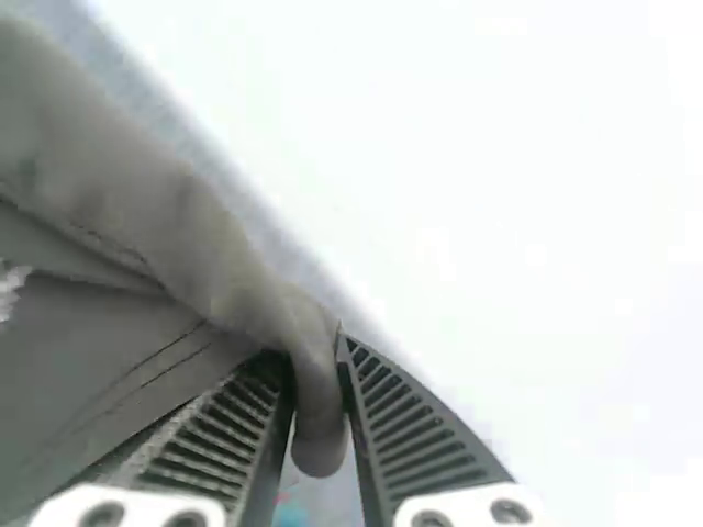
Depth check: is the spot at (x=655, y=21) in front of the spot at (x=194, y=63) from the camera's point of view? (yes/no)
Yes
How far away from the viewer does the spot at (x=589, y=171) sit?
480 millimeters
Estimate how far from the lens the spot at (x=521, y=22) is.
467 millimeters
